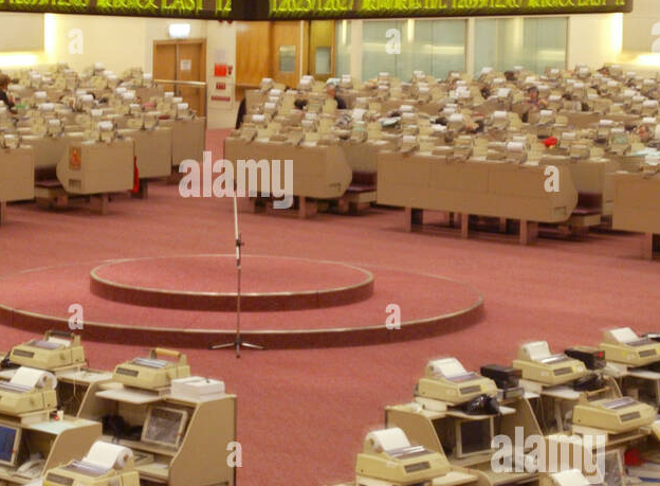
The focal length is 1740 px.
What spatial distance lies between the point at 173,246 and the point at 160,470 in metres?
9.82

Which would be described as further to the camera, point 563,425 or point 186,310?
point 186,310

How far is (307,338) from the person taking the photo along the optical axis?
48.6ft

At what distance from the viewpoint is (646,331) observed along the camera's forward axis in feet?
50.5

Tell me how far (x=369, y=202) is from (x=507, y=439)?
1263 centimetres

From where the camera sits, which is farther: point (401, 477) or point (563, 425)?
point (563, 425)

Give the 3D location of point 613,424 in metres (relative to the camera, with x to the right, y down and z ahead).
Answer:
(1.51, 0.96, 9.39)

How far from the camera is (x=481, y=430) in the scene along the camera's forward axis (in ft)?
32.9

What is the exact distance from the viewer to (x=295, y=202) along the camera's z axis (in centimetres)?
2291

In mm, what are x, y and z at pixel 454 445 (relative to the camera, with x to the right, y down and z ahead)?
(699, 1139, 9897)

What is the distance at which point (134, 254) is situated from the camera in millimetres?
18837

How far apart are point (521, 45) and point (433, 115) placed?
14.4 meters

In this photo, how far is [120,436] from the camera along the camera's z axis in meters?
10.2

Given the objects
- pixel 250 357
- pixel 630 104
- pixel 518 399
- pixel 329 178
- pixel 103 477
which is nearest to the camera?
pixel 103 477

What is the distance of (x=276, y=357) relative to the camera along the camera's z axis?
1447cm

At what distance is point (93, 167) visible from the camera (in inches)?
866

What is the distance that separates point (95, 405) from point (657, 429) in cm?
322

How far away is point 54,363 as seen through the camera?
10.5 meters

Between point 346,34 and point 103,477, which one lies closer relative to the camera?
point 103,477

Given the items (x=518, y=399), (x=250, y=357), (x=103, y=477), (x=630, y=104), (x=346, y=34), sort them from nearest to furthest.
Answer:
(x=103, y=477)
(x=518, y=399)
(x=250, y=357)
(x=630, y=104)
(x=346, y=34)

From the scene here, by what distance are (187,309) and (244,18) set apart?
6.68 metres

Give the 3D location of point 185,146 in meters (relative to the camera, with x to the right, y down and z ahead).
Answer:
(-2.08, -1.39, 25.12)

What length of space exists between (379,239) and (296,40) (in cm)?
1769
